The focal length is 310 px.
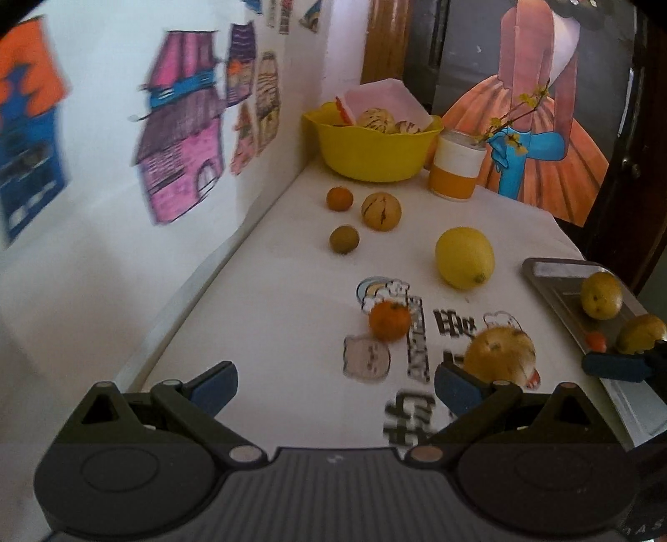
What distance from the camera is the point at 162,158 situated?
0.13 meters

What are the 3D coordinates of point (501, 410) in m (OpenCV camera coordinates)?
(0.047, 0.034, 0.074)

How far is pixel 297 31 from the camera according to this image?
0.906 ft

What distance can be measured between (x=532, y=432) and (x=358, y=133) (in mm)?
384

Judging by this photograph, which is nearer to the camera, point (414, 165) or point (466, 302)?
point (466, 302)

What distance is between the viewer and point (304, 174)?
1.481 ft

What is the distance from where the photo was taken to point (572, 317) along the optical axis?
0.26m

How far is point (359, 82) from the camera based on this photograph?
1.565 ft

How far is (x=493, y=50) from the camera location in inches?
20.31

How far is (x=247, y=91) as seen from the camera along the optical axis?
193 millimetres

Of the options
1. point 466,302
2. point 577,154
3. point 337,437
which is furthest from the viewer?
point 577,154

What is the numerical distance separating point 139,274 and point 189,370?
0.07 m

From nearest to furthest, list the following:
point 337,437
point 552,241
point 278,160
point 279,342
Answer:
1. point 337,437
2. point 279,342
3. point 278,160
4. point 552,241

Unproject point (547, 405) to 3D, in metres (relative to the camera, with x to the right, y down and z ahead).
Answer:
(0.062, 0.034, 0.070)

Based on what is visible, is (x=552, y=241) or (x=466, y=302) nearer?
(x=466, y=302)

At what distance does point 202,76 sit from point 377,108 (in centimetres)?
28.7

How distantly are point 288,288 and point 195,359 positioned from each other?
0.312ft

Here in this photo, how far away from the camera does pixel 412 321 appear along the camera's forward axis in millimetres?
232

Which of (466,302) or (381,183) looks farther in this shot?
(381,183)

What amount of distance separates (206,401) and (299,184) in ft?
1.20

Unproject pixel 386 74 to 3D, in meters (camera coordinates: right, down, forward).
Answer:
(0.092, -0.389, 0.454)

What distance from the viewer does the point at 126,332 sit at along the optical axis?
124 millimetres
